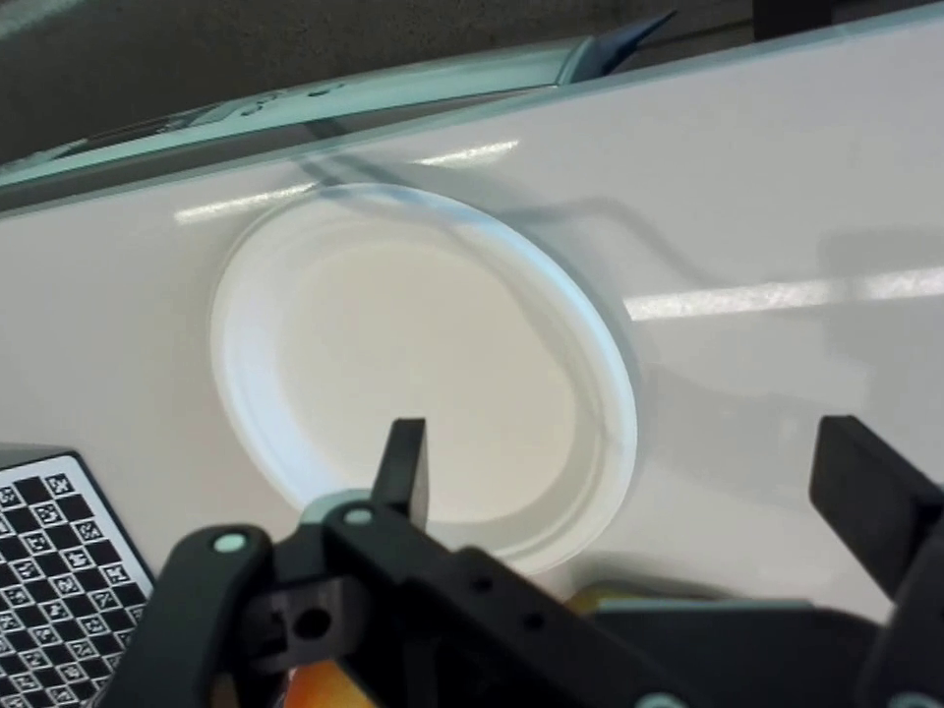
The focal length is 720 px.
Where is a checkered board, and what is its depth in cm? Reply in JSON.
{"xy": [2, 579], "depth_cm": 52.2}
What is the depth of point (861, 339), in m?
0.286
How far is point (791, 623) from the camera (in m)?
0.093
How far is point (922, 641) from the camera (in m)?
0.079
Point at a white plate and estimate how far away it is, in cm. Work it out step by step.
Location: (435, 365)
Edge pixels: (211, 307), (636, 428)
Apparent span = sqrt((636 - 211)^2 + (428 - 307)^2) = 442 px
Actual span ≈ 21.3 cm
Depth = focal length * actual span / apparent span = 720 * 21.3 / 442 = 34.7 cm
